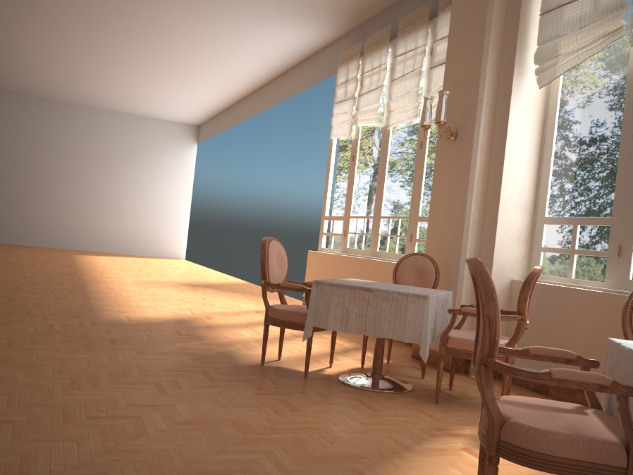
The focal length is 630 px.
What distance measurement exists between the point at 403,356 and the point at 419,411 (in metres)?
1.89

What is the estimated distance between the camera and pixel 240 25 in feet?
30.4

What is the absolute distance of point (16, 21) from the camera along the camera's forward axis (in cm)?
1024

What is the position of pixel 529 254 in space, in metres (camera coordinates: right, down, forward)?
(1.71, 0.14, 5.02)

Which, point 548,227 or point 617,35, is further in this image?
point 548,227

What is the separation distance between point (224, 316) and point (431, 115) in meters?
3.21

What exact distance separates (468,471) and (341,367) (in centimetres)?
207

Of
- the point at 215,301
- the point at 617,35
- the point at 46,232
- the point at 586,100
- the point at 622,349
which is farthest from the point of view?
the point at 46,232

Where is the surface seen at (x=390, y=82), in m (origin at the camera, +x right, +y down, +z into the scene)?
(0.88, -1.86, 7.52)

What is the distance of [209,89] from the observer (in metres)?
13.6

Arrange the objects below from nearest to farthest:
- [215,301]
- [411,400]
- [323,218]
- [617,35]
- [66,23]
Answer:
[411,400] → [617,35] → [215,301] → [323,218] → [66,23]

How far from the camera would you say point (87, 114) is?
1736 cm

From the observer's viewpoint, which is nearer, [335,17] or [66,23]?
[335,17]

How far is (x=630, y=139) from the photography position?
4.25 metres

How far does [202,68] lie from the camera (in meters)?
12.0

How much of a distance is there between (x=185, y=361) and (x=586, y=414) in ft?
9.37

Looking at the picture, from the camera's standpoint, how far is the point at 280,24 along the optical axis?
906 cm

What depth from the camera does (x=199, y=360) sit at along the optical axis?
4429mm

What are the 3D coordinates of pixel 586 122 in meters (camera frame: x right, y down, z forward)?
(1.99, -0.85, 4.64)

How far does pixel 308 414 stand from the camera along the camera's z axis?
3.34 meters

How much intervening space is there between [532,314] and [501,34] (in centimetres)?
225

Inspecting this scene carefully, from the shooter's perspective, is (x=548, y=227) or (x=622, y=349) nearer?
(x=622, y=349)

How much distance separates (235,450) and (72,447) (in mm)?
658
